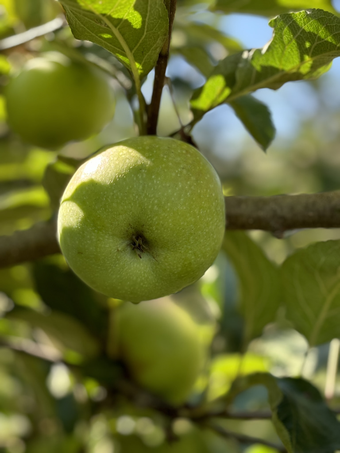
Query: how far away is the apple on branch @ [142, 218] from the camera in this shot
Use cm. No need to be exact. Just the number.
Result: 29
Query: The spot at [203, 256] and the thin twig @ [232, 415]: how much farther off is the second one? Use cm. No need to be exact. Just the number.
Result: 13
Query: How much depth separates the serrated green leaf @ [253, 282] from the spot at [167, 314]? Use cm. No need to be exact. Just the number.
Result: 7
Query: how far is the spot at [335, 217] from the thin twig @ [232, 415] in real life
Use cm. No need to be exact. Just the number.
Result: 16
Query: How long would a straight line from the spot at [167, 314] to the serrated green leaf @ [253, 282] be? Use cm. No need to be exact. Just the number.
Result: 9
Query: For the log: distance between the spot at [203, 256] and the apple on branch @ [142, 218]? Use cm. No need to be exact. Just the number.
Result: 3
